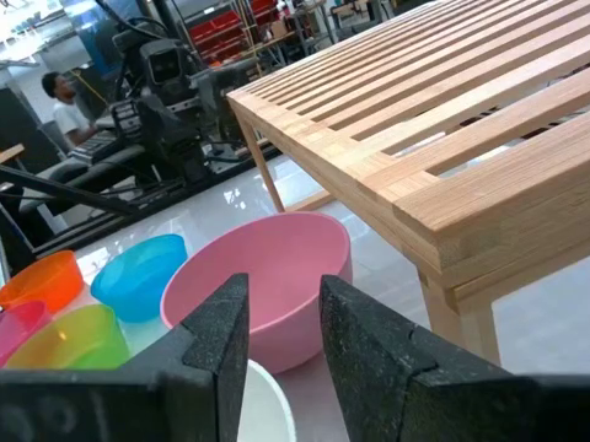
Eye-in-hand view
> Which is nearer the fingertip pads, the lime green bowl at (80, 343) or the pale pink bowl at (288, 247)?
the pale pink bowl
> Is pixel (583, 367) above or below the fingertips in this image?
below
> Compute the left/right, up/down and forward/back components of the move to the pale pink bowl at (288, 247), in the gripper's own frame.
right by 2.6 cm, then down by 9.7 cm, then forward by 24.6 cm
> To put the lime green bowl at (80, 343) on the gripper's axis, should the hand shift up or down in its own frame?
down
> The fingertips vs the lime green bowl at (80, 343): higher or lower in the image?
higher
